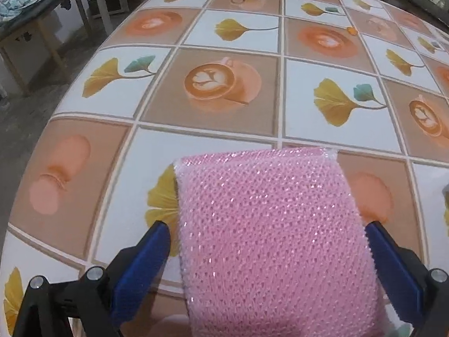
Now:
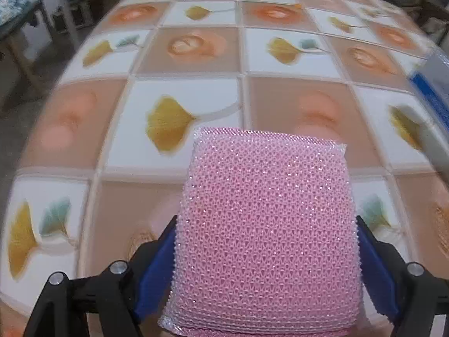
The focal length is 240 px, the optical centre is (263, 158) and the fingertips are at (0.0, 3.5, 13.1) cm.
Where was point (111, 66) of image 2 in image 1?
[114, 100]
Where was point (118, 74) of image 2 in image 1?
[120, 119]
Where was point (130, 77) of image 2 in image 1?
[134, 124]
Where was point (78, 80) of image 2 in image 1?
[74, 116]
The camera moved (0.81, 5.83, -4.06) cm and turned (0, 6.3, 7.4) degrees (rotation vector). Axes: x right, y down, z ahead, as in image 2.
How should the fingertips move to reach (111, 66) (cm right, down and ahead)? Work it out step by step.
In image 1: (114, 100)
Lens distortion: too large to triangulate
Depth by eye ≈ 18.3 cm
Right of the camera ≈ -14.5 cm
Down from the camera ≈ -8.8 cm
From the fingertips = (right, down, depth) − fingertips = (-14.5, -8.8, 18.3) − (0.0, 3.5, 13.1) = (-14.5, -12.3, 5.2) cm
Would closing now pinch that exact spot? no
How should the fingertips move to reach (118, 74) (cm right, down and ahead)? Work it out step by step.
In image 1: (120, 119)
Lens distortion: too large to triangulate
Depth by eye ≈ 17.8 cm
Right of the camera ≈ -13.1 cm
Down from the camera ≈ -7.6 cm
From the fingertips = (right, down, depth) − fingertips = (-13.1, -7.6, 17.8) − (0.0, 3.5, 13.1) = (-13.1, -11.1, 4.7) cm
Would closing now pinch that exact spot? no
